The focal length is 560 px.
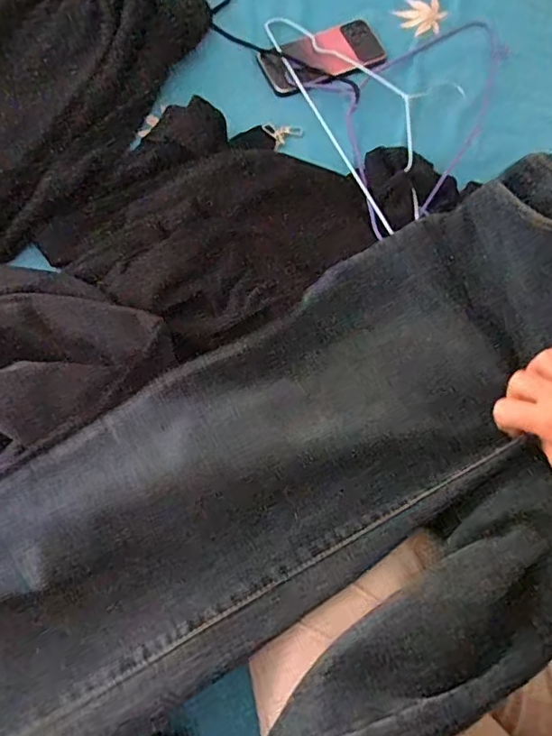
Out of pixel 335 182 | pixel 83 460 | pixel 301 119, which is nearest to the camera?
pixel 83 460

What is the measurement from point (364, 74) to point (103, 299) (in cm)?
44.1

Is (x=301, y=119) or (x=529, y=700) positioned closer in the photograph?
(x=529, y=700)

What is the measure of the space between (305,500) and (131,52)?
0.577 metres

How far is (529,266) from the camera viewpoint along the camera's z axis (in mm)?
540

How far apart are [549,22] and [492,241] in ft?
1.462

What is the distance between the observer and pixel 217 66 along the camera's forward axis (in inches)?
28.37

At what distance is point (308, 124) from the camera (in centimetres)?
68.1

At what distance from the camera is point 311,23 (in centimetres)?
75.8

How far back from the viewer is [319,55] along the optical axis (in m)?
0.716

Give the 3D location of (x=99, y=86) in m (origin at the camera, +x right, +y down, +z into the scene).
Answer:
(-0.209, -0.333, 0.658)

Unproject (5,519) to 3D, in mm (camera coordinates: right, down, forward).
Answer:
(-205, 115, 423)

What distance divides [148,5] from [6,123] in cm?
22.7

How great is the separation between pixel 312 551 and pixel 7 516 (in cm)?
23.4

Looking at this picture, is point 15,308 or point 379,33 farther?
point 379,33

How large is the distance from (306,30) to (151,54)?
0.672ft

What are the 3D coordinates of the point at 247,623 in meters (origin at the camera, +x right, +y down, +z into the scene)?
(-0.022, 0.196, 0.427)

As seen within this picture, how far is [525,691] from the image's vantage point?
450 millimetres

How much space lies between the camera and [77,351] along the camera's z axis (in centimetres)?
51.8

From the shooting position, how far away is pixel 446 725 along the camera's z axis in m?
0.368

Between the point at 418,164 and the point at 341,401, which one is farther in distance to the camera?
the point at 418,164

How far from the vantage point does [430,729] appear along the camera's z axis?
1.190 feet

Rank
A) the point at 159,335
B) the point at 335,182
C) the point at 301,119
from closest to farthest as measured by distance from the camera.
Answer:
the point at 159,335, the point at 335,182, the point at 301,119
